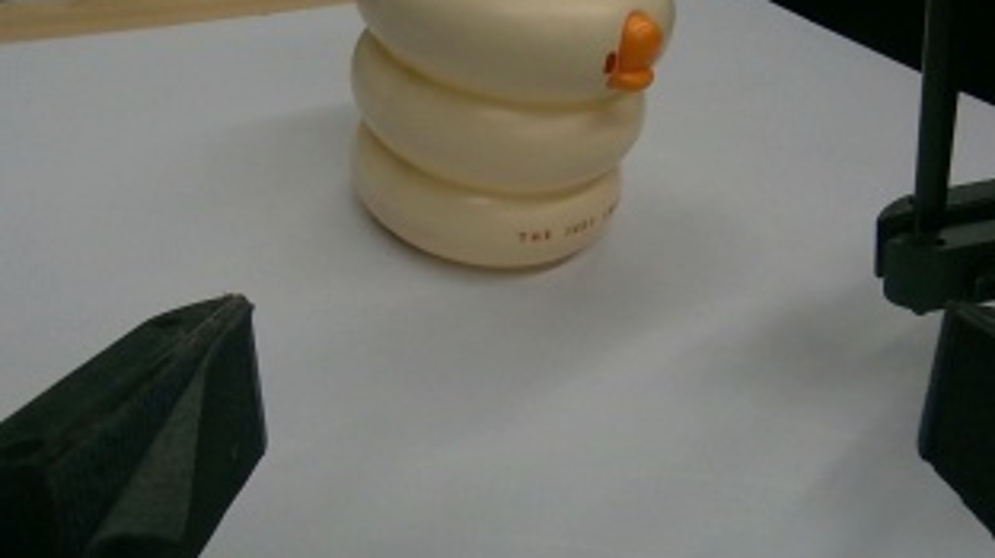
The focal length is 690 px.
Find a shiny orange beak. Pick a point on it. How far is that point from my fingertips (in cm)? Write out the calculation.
Where the fingertips would meet: at (586, 330), depth ≈ 11.2 cm
Shiny orange beak: at (633, 49), depth ≈ 19.5 cm
Ahead = object depth - fingertip depth = 19.5 - 11.2 = 8.3 cm
Right of the fingertips ≈ 2.1 cm
Down from the fingertips ≈ -7.4 cm
Straight-line distance = √(ahead² + right² + down²) = √(8.3² + 2.1² + (-7.4)²) = 11.3 cm
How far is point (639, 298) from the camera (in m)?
0.251
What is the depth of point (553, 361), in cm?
22.0
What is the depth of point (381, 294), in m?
0.228
